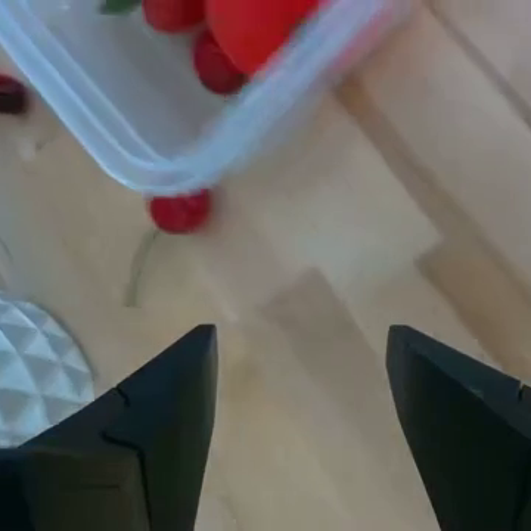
If the small round glossy red cherry seen at (180,211) were pushed toward the left edge of the photo, would it get horizontally farther from the dark red berry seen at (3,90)?
A. no
B. yes
Answer:
A
Viewing this photo on a small screen that starts at the top and scrolls down, which of the small round glossy red cherry seen at (180,211) or the dark red berry comes into view first?
A. the dark red berry
B. the small round glossy red cherry
Answer:
A
If a laser dot intended for the small round glossy red cherry seen at (180,211) fell on the dark red berry, would the dot be off to the left or right of where it should be?
A. right
B. left
Answer:
B
